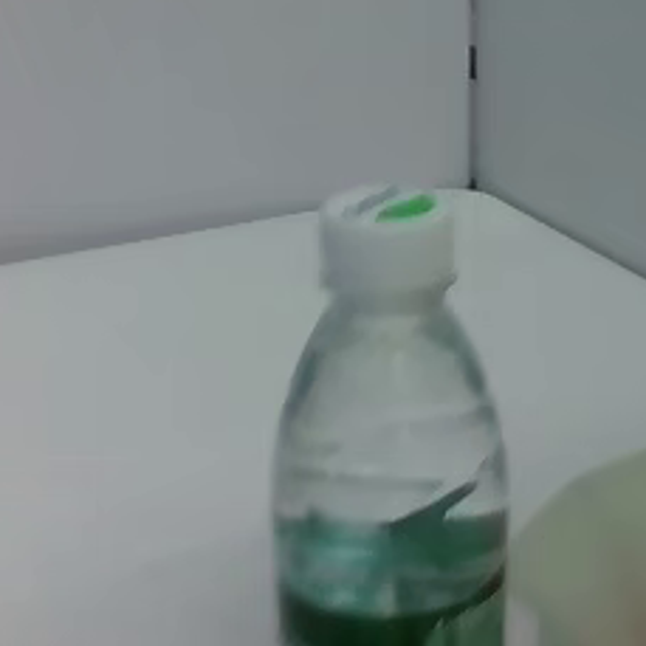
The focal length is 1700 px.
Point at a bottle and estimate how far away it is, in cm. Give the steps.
Location: (396, 576)
Opposite edges: (275, 531), (506, 531)
Size in pixels = 506 - 275 = 231 px
Real size: about 5.8 cm
Depth = focal length * real size / size in pixels = 1700 * 5.8 / 231 = 42.7 cm
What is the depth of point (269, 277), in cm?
85.1
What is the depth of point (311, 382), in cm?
42.1
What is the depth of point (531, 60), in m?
0.91
